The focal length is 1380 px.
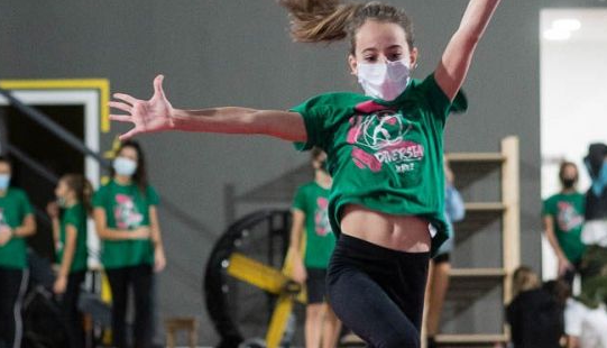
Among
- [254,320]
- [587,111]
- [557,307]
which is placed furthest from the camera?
[587,111]

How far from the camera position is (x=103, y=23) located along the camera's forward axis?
1150cm

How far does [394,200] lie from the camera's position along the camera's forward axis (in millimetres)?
3646

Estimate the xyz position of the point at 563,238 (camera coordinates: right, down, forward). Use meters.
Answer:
(2.09, 0.52, 11.13)

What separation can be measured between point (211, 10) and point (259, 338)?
277 cm

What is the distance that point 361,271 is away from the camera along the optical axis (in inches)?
145

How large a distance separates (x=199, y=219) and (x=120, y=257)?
5.70 feet

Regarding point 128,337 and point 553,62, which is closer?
point 128,337

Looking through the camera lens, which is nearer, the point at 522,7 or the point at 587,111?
the point at 522,7

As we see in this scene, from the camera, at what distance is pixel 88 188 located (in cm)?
1006

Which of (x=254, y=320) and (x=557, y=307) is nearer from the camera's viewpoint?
(x=557, y=307)

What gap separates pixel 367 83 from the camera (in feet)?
12.3

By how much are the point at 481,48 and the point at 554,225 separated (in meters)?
1.60

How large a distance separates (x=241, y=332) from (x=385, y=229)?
769cm

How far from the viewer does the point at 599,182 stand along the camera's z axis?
11.4m

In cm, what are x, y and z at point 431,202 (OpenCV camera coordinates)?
(34, 8, 368)

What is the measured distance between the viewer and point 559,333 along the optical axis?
30.0ft

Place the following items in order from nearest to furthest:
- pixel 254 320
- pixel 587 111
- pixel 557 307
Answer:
pixel 557 307, pixel 254 320, pixel 587 111

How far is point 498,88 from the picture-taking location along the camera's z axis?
456 inches

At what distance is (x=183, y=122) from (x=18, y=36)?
8200 millimetres

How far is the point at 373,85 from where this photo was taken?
3727 mm

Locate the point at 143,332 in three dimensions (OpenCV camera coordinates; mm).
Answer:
(-1153, 1141, 9886)

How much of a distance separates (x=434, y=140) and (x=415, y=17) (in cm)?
786
